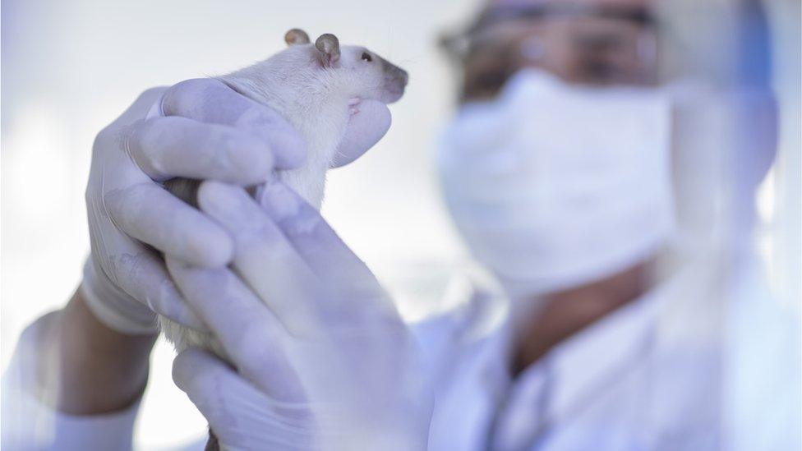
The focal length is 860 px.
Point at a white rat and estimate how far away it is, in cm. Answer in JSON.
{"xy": [310, 110], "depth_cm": 42.7}
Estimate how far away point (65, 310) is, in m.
0.56
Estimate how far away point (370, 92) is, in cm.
45.7
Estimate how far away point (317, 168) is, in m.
0.42
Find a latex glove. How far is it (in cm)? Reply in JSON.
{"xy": [157, 214], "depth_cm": 40.0}
